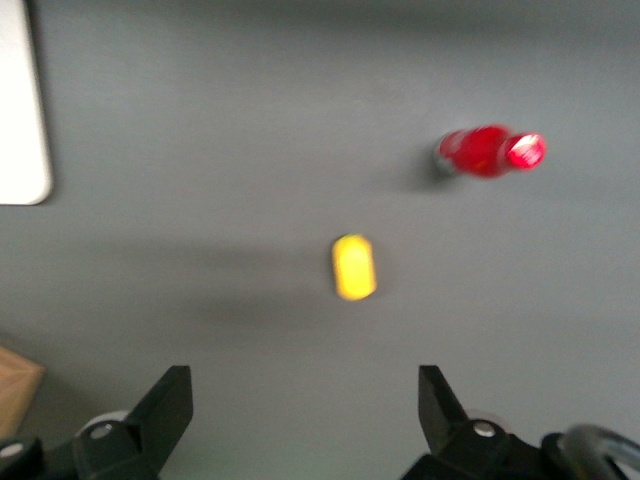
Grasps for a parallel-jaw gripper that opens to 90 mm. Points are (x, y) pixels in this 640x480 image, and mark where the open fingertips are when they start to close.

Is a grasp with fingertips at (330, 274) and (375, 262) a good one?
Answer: Yes

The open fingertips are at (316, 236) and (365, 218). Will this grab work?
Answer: No

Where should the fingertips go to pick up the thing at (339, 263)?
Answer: [[328, 267], [377, 261]]

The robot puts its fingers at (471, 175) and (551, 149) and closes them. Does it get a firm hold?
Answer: Yes

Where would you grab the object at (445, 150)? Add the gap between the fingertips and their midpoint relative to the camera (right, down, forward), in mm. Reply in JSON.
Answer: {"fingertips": [[499, 185], [504, 123]], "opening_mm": 51, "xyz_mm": [149, -72, 322]}

